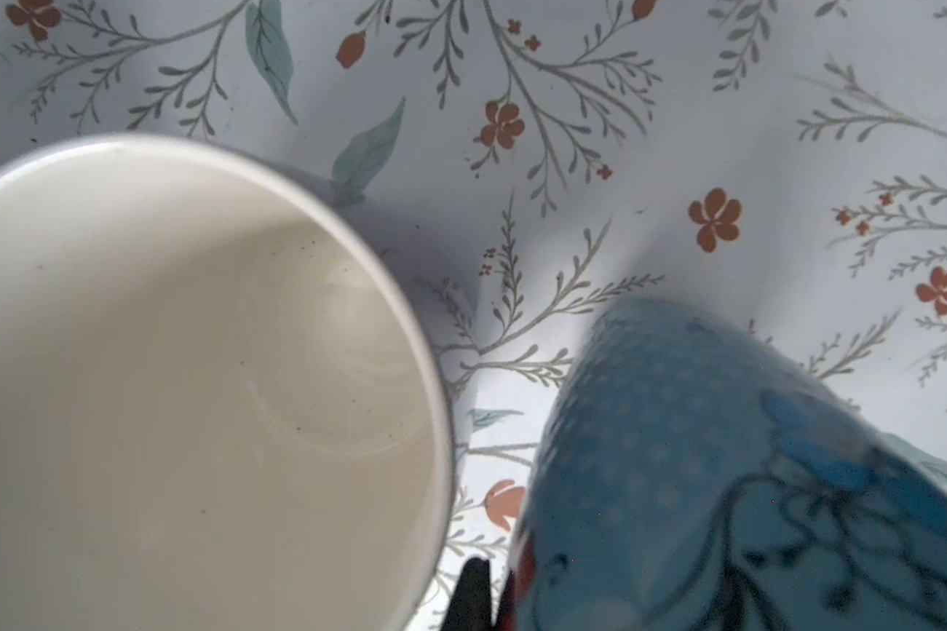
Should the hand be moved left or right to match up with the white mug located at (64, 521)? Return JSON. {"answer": "left"}
